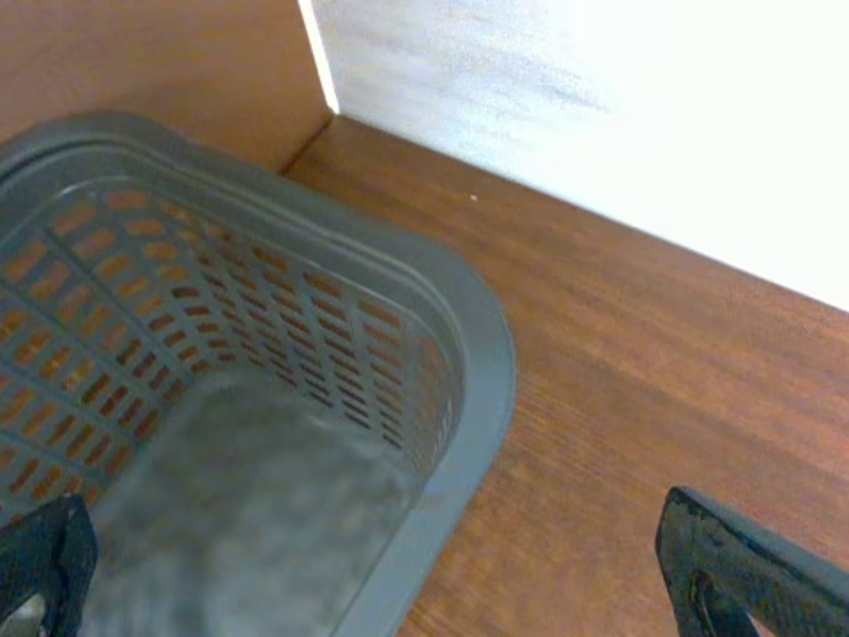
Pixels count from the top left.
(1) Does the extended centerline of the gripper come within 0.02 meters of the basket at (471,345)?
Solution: Nope
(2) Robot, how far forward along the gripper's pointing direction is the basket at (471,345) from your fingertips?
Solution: About 0.118 meters
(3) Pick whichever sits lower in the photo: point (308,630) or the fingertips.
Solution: Point (308,630)
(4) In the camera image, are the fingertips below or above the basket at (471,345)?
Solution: Below
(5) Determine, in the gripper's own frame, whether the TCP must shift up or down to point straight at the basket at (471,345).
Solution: Down
